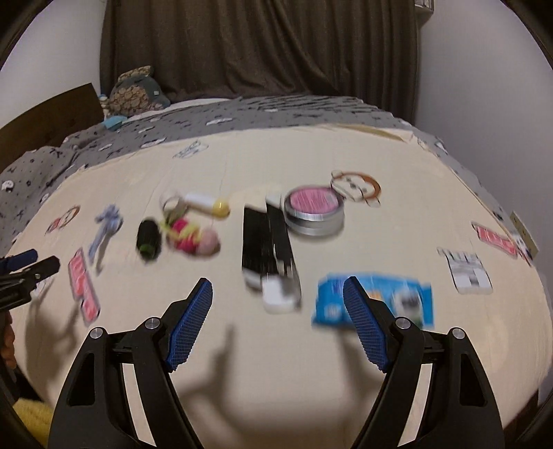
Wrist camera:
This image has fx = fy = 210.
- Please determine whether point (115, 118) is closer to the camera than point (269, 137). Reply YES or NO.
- NO
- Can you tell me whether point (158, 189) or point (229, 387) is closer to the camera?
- Point (229, 387)
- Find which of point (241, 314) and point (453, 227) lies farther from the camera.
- Point (453, 227)
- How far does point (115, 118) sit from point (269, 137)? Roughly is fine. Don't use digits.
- One thousand three hundred forty-two millimetres
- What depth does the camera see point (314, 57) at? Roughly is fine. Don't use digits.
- One thousand one hundred two millimetres
